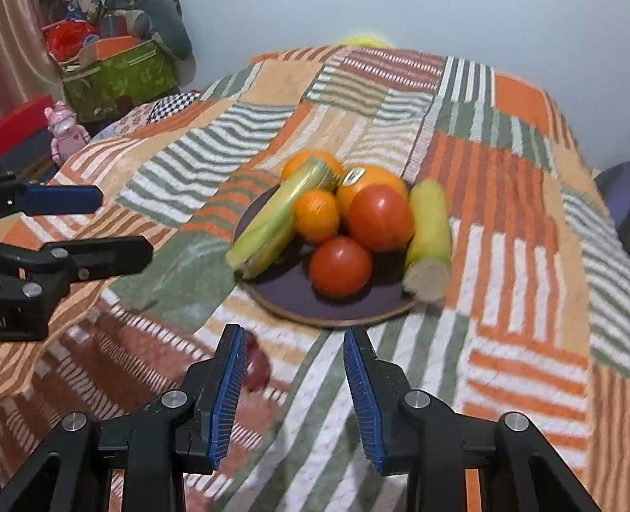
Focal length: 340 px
How distant is pixel [92, 219] from pixel [104, 412]? In millimetres, please.

258 millimeters

what depth is pixel [566, 149] at
In millimetres, please.

440 millimeters

I need to know: is pixel [246, 219] nearer the camera than pixel [276, 241] is? True or false?

false

